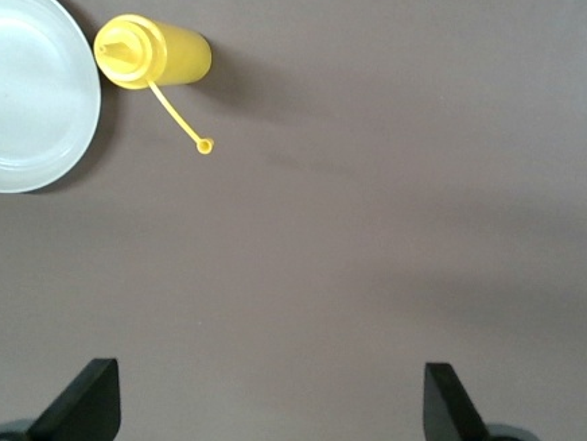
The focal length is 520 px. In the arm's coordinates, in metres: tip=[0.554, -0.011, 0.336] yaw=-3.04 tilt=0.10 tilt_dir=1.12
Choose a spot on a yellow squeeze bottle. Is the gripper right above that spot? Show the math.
Yellow squeeze bottle: at (140, 53)
Where the gripper would land: (314, 176)
Offset right in the image ≈ -0.105 m
Offset up in the image ≈ 0.107 m
Image right, in the arm's axes = (cos(yaw), sin(yaw)) = (cos(-3.04), sin(-3.04)) = (-0.995, -0.101)
Image up, in the arm's axes = (-sin(yaw), cos(yaw)) = (0.101, -0.995)
Move = offset right × image right + offset up × image up = -0.105 × (-0.995, -0.101) + 0.107 × (0.101, -0.995) = (0.115, -0.096) m
New position = tip + move = (0.554, -0.011) + (0.115, -0.096) = (0.669, -0.107) m
Length of the move = √(0.115² + (-0.096)²) = 0.150 m
Lined up (within 0.02 m)? 0.150 ≥ 0.02, so no
